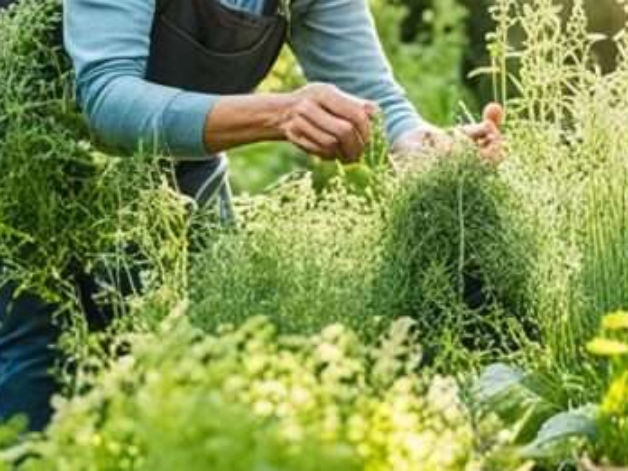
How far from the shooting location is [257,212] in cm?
360

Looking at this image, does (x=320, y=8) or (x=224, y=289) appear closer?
(x=224, y=289)

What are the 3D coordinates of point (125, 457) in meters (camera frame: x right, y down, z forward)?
(-0.22, 0.26, 2.46)

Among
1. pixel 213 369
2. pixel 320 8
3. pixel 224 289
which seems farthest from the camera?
pixel 320 8

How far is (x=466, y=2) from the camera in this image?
27.1 feet

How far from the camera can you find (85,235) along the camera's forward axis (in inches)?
141

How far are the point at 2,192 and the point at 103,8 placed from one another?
36 cm

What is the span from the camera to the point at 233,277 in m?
3.37

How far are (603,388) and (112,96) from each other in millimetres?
979

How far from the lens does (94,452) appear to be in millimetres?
2447

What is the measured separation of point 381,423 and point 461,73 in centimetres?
542

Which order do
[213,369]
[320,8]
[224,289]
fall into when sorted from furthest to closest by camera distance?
[320,8], [224,289], [213,369]

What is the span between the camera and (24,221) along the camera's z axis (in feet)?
11.7

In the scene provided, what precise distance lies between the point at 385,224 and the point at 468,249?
0.15 meters

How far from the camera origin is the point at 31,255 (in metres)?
3.62

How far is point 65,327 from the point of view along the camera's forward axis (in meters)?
3.74

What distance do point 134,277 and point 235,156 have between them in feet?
11.8

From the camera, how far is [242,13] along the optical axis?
388 centimetres

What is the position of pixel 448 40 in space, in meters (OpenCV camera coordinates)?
(0.49, -0.70, 7.41)

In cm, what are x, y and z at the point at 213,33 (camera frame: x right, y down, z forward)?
(-19, -38, 386)

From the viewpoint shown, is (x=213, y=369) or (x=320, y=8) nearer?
(x=213, y=369)

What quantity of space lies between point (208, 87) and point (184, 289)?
628mm
